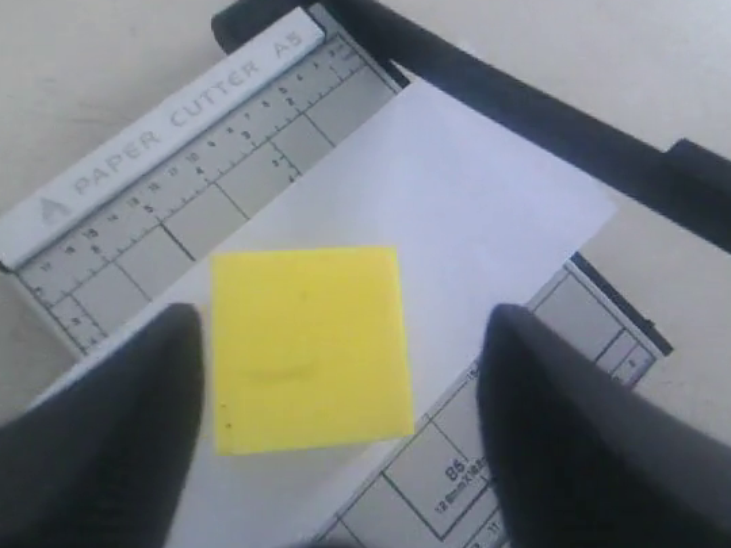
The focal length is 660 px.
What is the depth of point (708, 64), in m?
0.359
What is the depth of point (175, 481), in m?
0.106
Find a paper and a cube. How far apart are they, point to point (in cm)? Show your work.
Paper: pixel (467, 199), depth ~ 28.9 cm
Cube: pixel (312, 345), depth ~ 20.9 cm
Offset across the image ~ 7.8 cm
Depth offset = 28.9 - 20.9 = 8.0 cm
Distance = sqrt(offset across the image**2 + depth offset**2) = sqrt(7.8**2 + 8.0**2) = 11.2 cm
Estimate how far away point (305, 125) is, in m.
0.287
